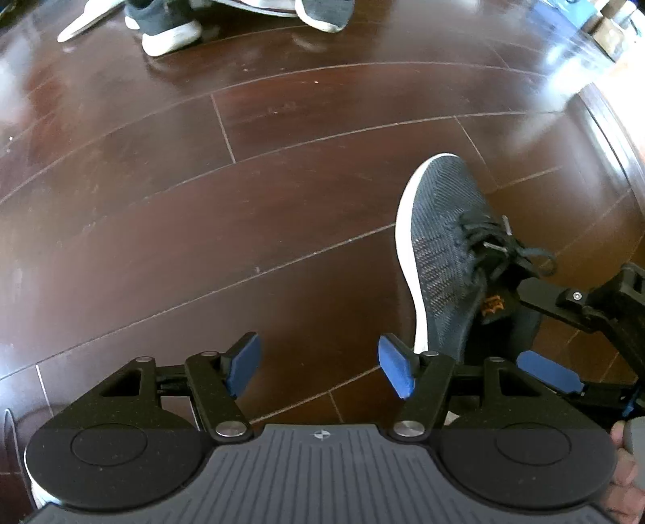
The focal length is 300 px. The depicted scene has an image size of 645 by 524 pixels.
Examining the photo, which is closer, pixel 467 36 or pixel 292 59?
pixel 292 59

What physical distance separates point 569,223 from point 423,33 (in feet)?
1.507

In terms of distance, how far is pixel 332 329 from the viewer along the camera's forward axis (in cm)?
29.2

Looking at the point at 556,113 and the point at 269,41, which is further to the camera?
the point at 556,113

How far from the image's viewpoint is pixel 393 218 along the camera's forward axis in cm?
32.8

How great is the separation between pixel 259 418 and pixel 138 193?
0.272m

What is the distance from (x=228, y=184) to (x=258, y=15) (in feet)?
1.198

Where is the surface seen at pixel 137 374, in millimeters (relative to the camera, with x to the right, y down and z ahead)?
(-63, 35, 84)

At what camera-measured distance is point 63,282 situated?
0.820 feet

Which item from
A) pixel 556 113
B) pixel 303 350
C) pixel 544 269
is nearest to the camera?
pixel 303 350

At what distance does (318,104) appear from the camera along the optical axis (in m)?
0.348

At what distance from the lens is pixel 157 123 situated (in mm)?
309

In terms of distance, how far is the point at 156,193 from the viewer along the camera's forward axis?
290 millimetres

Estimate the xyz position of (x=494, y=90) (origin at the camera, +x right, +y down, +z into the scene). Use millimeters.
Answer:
(328, -347, 435)

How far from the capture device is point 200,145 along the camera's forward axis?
1.019 feet

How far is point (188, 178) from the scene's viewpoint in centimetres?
29.9

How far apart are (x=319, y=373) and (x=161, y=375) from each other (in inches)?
8.25

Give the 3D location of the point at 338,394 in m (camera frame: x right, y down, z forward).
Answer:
(0.015, 0.121, 0.281)

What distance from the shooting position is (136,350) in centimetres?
25.4

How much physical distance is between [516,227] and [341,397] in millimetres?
327

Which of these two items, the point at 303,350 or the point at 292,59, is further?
the point at 292,59

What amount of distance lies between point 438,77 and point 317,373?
19.17 inches

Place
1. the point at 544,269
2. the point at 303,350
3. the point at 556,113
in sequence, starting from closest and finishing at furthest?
the point at 303,350
the point at 544,269
the point at 556,113
